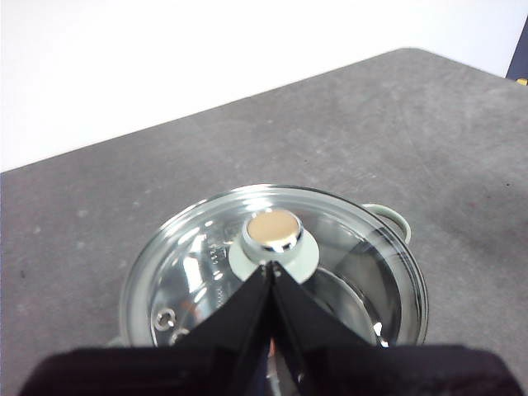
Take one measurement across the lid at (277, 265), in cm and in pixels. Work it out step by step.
Physical size ≈ 23.9 cm
Opposite edges: (134, 265), (417, 265)
Size in pixels = 417 - 134 = 283 px
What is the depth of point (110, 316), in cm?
44.9
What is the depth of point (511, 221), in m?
0.532
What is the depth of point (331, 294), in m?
0.383
